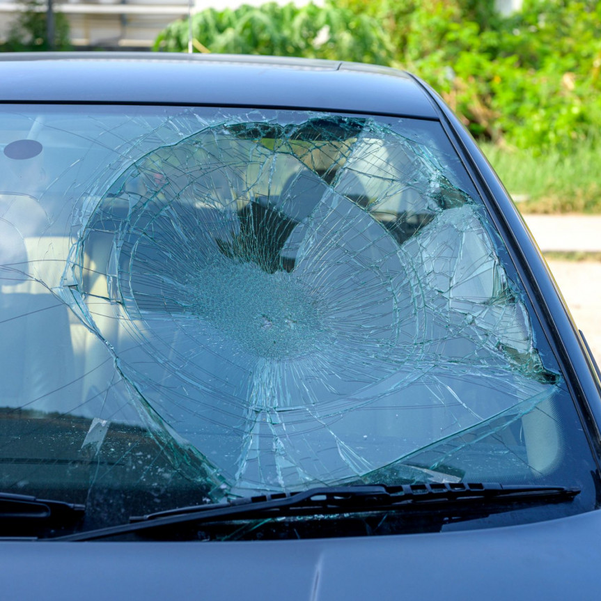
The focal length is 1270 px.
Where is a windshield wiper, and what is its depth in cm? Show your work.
Position in the image: (338, 503)
Endpoints: (58, 537), (576, 491)
Apparent size = √((576 − 58)² + (537 − 491)²) = 520 px
True size ≈ 71.0 cm
Distance from the camera = focal length × true size ÷ apparent size = 1270 × 71.0 ÷ 520 = 173.4 cm
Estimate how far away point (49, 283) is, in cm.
200.3
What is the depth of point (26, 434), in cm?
185.9
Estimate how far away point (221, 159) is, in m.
2.189
